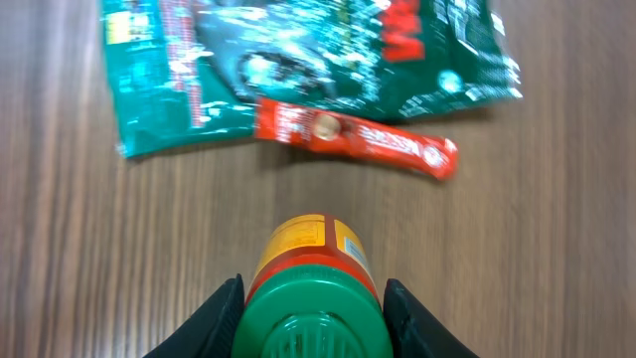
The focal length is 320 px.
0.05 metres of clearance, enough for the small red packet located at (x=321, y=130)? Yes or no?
yes
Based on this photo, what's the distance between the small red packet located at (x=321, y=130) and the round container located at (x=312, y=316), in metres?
Somewhere around 0.171 metres.
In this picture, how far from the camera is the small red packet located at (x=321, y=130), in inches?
That's 9.1 inches.
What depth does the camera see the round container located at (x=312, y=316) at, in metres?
It's about 0.072 metres away.
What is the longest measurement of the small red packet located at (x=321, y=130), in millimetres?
Best guess, 150 millimetres.
